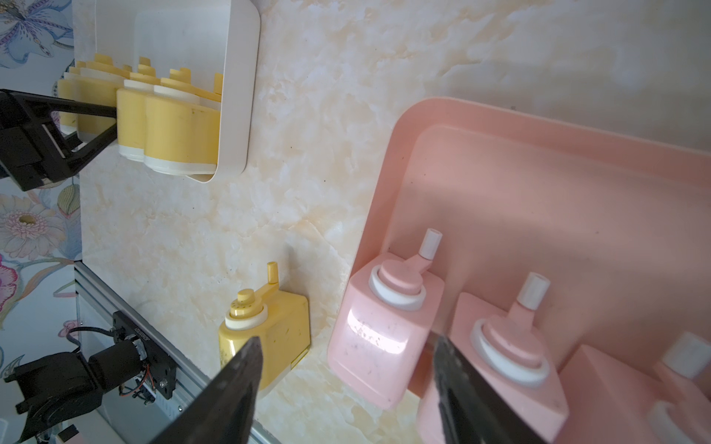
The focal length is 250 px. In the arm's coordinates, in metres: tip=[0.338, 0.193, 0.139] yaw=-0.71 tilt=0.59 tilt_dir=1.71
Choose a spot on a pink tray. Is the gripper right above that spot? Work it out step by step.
Pink tray: pixel (581, 205)
Where the gripper would land: (389, 301)
Gap right in the picture ~ 0.100 m
Gap up in the picture ~ 0.049 m
Picture right, in the arm's axes = (cos(yaw), sin(yaw)) = (cos(-0.71), sin(-0.71)) = (0.758, -0.652)
Picture up, in the arm's axes = (-sin(yaw), cos(yaw)) = (0.652, 0.758)
Move = gap right * picture right + gap up * picture up = 0.100 * (0.758, -0.652) + 0.049 * (0.652, 0.758) = (0.108, -0.028) m
New position = tip + move = (0.338, 0.193) + (0.108, -0.028) = (0.446, 0.165) m
Length of the move = sqrt(0.108**2 + (-0.028)**2) = 0.112 m
Lined up (within 0.02 m)? 0.112 >= 0.02, so no
